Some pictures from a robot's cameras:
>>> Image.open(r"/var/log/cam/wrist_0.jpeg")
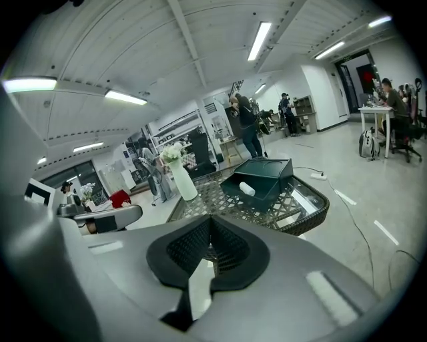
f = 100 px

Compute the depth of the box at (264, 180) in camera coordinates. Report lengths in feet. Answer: 1.2
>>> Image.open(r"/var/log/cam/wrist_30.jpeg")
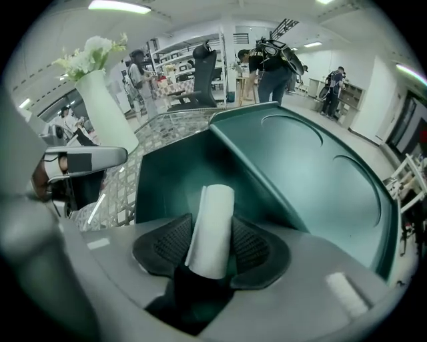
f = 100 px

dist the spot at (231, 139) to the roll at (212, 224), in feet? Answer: 0.3
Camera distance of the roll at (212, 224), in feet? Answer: 0.3
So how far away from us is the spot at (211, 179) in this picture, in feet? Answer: 0.5
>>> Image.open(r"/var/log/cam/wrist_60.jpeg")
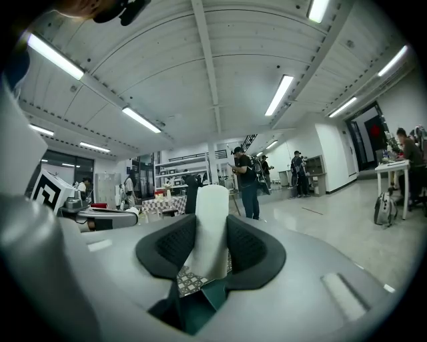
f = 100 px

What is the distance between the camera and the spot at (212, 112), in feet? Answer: 8.6
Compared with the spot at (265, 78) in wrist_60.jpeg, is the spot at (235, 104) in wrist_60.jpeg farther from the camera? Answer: yep
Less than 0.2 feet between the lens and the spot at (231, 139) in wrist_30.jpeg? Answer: nope
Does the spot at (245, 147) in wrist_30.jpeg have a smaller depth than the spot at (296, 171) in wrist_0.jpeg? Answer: yep
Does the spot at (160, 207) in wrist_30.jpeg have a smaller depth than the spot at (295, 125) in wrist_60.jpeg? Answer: yep
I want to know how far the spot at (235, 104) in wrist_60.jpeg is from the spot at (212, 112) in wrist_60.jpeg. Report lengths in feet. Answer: 2.2
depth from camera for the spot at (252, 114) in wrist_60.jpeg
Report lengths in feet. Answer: 9.2
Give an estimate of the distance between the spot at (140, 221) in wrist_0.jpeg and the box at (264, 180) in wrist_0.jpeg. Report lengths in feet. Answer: 8.5
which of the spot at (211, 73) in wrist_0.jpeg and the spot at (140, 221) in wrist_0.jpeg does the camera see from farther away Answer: spot at (211, 73) in wrist_0.jpeg
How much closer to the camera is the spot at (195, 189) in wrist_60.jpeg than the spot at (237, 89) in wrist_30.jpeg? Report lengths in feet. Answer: 4.0
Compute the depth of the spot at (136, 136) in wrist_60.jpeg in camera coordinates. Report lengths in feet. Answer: 9.8
